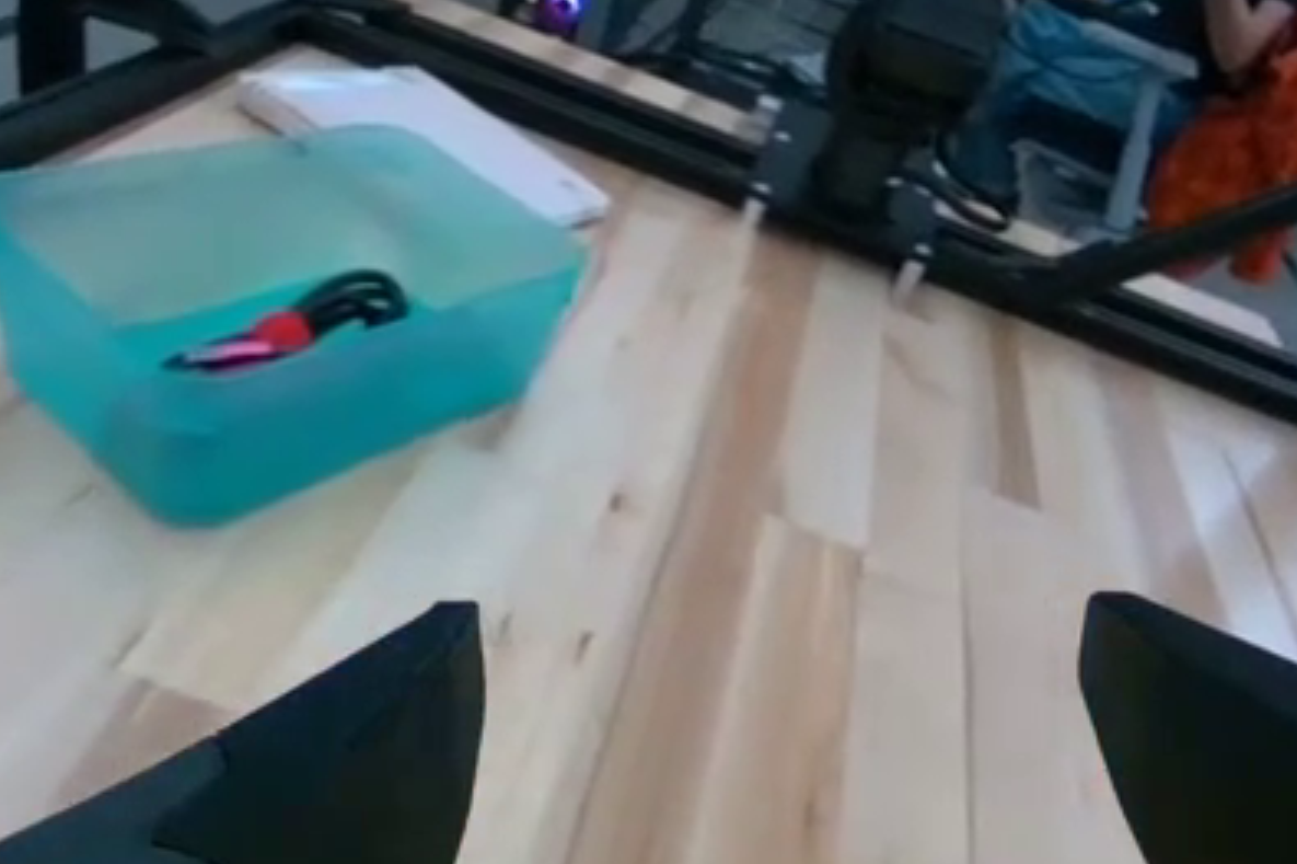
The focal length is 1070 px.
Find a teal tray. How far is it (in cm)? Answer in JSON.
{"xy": [155, 248], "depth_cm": 39.7}
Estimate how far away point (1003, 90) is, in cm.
249.9
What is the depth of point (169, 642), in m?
0.305
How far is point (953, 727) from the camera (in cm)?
38.0
